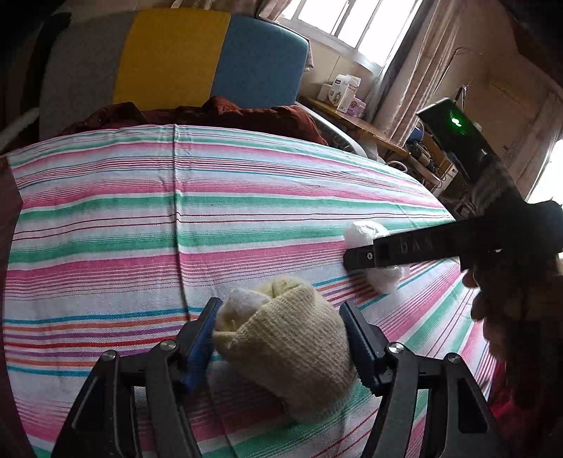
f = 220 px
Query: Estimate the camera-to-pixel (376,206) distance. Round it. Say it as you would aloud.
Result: Thirty centimetres.
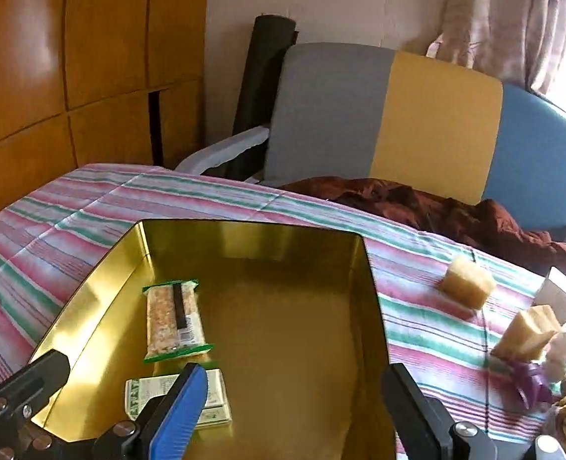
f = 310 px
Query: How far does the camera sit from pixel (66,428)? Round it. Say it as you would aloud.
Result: Seventeen centimetres.
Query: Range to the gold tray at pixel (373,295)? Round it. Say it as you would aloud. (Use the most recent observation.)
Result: Twenty-six centimetres.
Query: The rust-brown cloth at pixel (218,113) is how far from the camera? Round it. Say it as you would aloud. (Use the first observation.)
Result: Forty-eight centimetres.
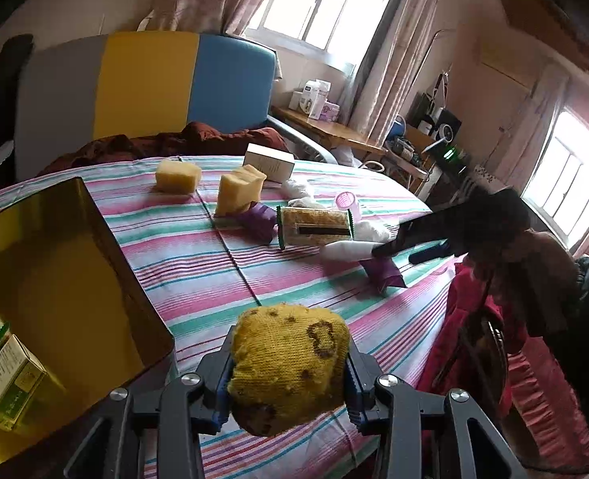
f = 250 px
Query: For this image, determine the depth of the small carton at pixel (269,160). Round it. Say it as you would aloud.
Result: Forty-six centimetres.
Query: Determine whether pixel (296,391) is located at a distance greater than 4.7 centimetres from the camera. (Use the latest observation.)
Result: Yes.
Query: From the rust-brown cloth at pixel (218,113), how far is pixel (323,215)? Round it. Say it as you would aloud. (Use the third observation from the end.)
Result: Forty-six centimetres.
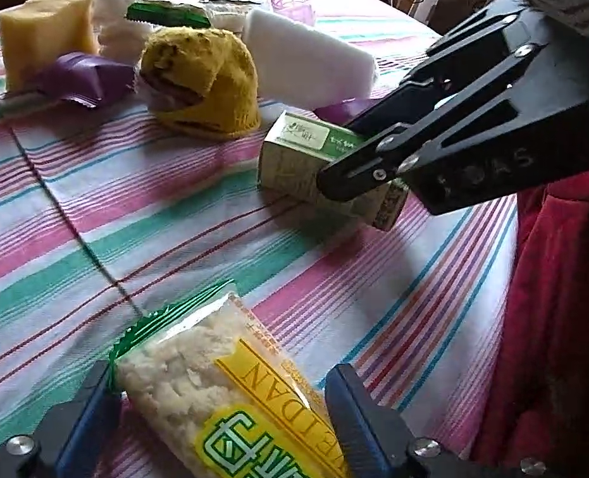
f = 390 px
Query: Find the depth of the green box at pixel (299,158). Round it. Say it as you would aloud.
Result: Eighteen centimetres.
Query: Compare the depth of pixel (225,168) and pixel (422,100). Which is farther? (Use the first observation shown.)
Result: Pixel (422,100).
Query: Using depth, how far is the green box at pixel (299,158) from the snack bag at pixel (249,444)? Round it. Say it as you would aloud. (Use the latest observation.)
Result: Twelve centimetres.
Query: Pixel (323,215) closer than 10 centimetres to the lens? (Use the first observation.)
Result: No.
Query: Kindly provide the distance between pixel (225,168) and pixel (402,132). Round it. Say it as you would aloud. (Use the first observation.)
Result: One hundred fifty-eight centimetres.
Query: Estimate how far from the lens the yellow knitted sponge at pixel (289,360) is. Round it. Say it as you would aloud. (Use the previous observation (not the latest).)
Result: Eight centimetres.
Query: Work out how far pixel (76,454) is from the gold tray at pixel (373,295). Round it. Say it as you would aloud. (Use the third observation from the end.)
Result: Twenty-five centimetres.
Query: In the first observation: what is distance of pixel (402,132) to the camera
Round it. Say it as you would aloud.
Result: One hundred twenty-three centimetres.
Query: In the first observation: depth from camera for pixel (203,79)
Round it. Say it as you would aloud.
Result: Fifty-eight centimetres.
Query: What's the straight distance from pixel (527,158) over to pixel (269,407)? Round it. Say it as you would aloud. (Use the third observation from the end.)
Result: One hundred three centimetres.
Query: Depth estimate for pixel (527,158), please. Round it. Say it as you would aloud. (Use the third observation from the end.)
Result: Seventy-four centimetres.
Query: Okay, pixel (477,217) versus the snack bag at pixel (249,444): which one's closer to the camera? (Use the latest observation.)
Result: The snack bag at pixel (249,444).
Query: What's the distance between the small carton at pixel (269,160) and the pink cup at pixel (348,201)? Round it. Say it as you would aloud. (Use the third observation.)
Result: Eighteen centimetres.
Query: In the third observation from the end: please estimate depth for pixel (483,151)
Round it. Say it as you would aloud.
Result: Eighty centimetres.
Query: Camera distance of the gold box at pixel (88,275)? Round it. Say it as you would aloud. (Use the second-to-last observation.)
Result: Nineteen centimetres.
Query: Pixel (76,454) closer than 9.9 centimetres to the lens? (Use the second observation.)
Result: Yes.
